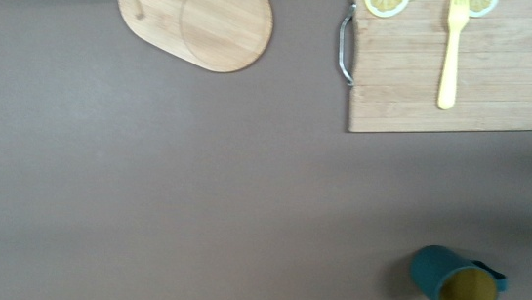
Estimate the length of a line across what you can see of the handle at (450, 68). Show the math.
Actual size ≈ 10.1 cm
Opposite edges: (445, 108), (456, 33)
Apparent size = √((456 - 445)² + (108 - 33)²) = 76 px
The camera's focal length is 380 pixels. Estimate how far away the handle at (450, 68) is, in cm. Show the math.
Depth = focal length · actual size / apparent size = 380 · 10.1 / 76 = 50.5 cm
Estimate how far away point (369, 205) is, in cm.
57.9
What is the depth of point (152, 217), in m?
0.583
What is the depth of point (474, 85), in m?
0.532
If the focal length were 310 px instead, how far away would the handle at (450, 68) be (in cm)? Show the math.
Depth = focal length · actual size / apparent size = 310 · 10.1 / 76 = 41.2 cm
